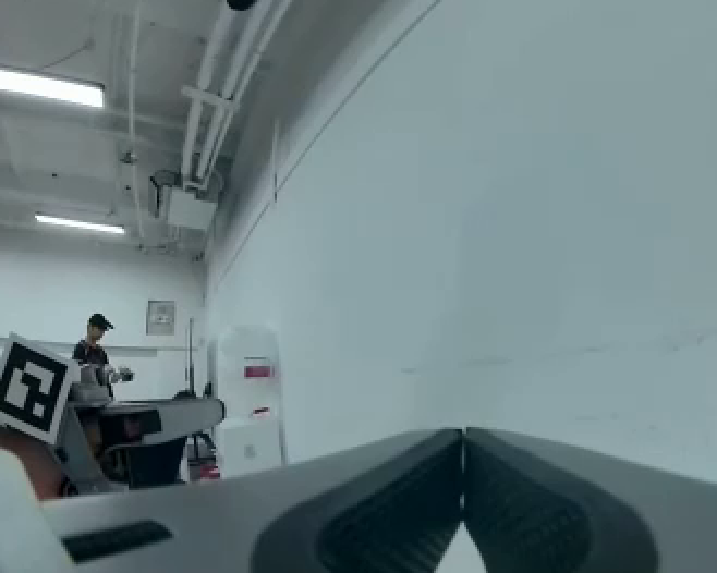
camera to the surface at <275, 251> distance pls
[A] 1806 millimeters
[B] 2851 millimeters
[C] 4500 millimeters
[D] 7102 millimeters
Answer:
A
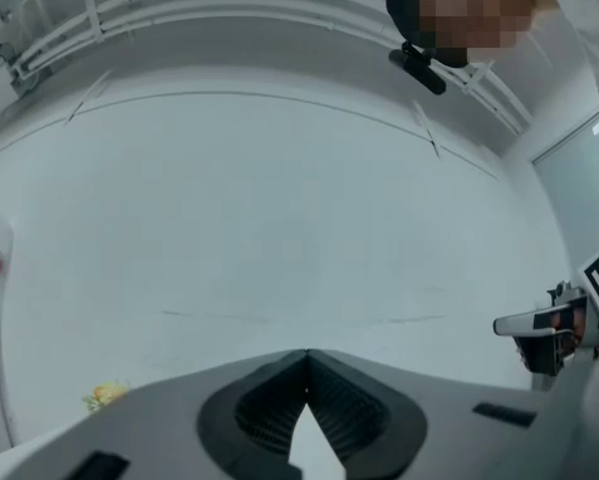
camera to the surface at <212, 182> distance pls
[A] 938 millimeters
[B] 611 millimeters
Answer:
B
